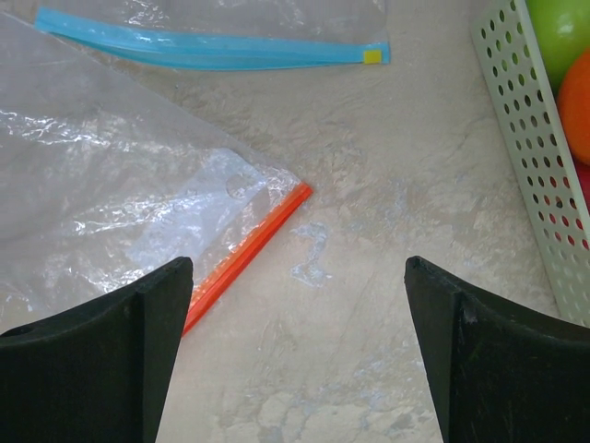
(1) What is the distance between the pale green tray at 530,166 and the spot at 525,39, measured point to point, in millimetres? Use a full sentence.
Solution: The estimated distance from the spot at 525,39 to the pale green tray at 530,166 is 96 mm.
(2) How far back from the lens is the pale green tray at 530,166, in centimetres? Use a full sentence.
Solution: The pale green tray at 530,166 appears at a camera distance of 27.4 cm.
